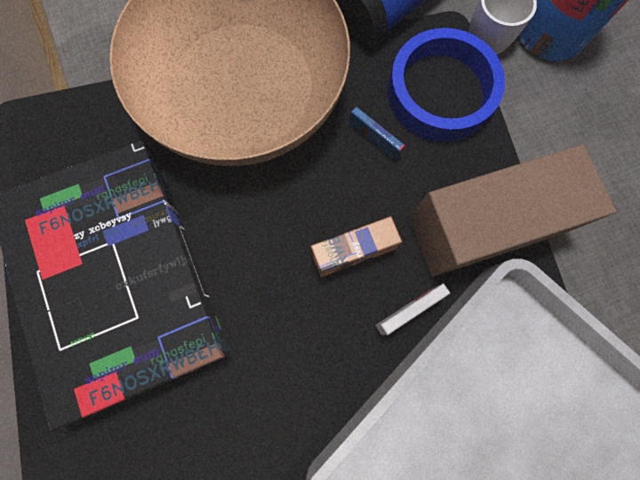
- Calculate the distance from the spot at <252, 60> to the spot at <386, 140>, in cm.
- about 14.1cm
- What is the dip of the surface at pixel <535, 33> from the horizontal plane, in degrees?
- about 90°
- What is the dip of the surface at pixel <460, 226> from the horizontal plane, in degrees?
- about 0°
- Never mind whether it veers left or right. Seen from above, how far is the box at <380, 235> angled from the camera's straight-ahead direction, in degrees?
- about 66°
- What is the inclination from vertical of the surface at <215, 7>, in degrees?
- about 44°
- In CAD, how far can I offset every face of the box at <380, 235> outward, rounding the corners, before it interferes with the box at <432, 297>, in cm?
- about 4.2cm
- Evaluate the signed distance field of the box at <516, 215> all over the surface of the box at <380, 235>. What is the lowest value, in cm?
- about 2.1cm
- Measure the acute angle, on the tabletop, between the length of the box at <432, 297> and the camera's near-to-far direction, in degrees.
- about 55°
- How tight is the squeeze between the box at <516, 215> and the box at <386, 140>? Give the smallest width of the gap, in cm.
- about 5.0cm
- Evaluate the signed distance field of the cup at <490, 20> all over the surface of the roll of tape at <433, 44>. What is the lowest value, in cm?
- about 0.6cm
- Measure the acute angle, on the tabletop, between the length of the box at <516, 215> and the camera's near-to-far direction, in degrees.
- about 69°
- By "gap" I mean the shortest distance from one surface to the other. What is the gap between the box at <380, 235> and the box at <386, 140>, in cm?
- about 5.9cm
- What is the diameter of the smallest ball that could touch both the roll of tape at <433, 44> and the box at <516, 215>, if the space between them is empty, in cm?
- about 5.2cm
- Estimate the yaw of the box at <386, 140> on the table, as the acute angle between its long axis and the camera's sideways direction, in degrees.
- about 41°
